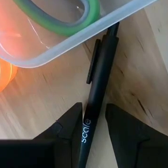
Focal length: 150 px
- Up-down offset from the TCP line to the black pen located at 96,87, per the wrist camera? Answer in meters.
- 0.020 metres up
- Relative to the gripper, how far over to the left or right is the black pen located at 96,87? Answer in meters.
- 0.002 metres left
